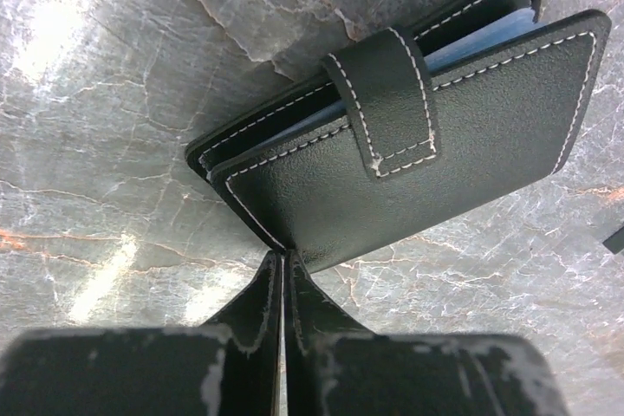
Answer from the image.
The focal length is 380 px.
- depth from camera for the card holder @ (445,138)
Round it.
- 0.11 m
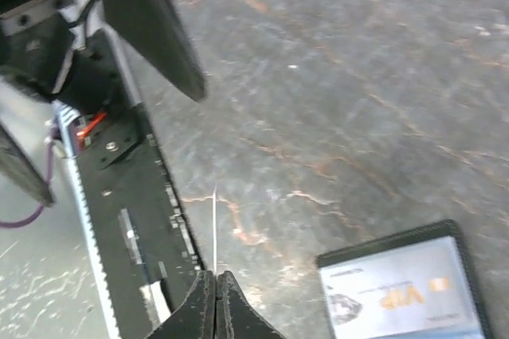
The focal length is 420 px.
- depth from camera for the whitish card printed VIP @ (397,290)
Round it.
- 0.29 m
